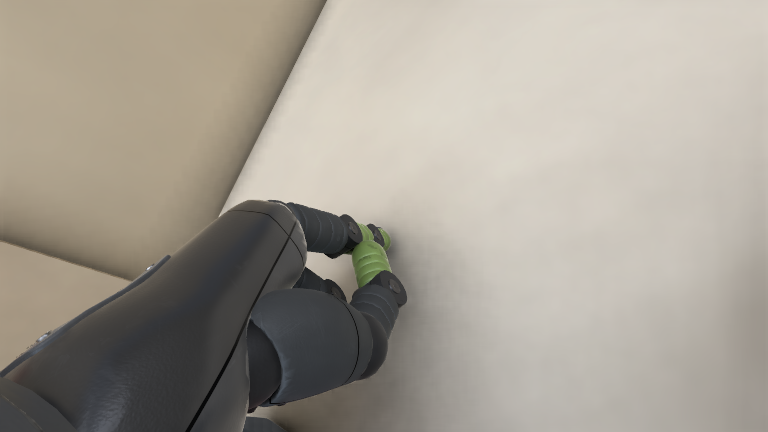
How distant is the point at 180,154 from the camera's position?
0.335 metres

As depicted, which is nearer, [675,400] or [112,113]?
[675,400]

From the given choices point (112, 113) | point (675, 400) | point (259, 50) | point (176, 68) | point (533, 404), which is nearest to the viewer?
point (675, 400)

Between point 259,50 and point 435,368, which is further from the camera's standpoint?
point 259,50

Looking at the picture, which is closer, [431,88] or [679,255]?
[679,255]

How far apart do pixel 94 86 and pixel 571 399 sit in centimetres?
35.2

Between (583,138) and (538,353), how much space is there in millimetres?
101

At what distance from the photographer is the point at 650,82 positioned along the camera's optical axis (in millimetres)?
177

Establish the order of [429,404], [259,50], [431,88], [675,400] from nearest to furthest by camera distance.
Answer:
[675,400] → [429,404] → [431,88] → [259,50]

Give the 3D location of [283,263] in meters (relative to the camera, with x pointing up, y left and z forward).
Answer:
(-0.014, 0.030, 0.116)

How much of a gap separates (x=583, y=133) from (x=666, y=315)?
0.289 feet

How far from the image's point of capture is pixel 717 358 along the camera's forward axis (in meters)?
0.124

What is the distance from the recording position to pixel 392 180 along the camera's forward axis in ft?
0.804

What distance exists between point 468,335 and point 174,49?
1.058 ft

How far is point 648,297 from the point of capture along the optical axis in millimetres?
142

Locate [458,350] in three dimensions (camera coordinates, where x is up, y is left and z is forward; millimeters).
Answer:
(-59, -33, 173)

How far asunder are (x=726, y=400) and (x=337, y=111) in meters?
0.281

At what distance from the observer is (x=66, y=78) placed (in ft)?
0.898

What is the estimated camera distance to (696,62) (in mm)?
170

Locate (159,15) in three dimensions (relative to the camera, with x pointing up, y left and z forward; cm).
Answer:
(16.1, 18.0, 31.5)

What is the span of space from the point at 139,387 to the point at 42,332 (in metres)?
0.272

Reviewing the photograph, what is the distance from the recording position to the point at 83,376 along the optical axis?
0.064 m

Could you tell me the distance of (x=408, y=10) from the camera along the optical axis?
1.061 ft
